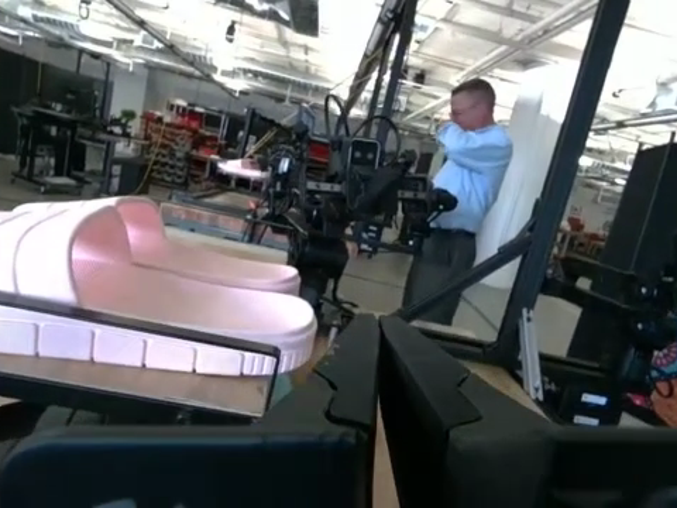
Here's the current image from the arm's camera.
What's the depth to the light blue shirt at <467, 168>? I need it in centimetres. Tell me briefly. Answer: The distance from the camera to the light blue shirt at <467, 168> is 205.4 cm.
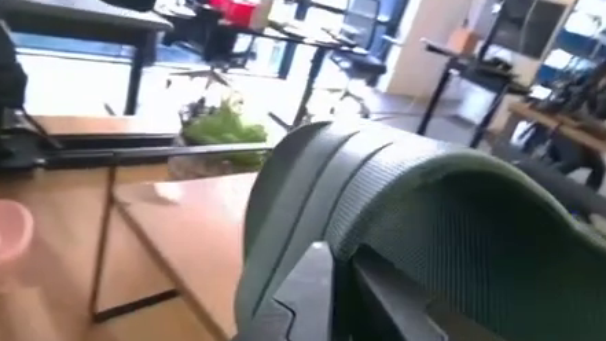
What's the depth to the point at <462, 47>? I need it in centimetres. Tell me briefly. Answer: The distance from the camera to the point at <462, 47> is 350.6 cm.
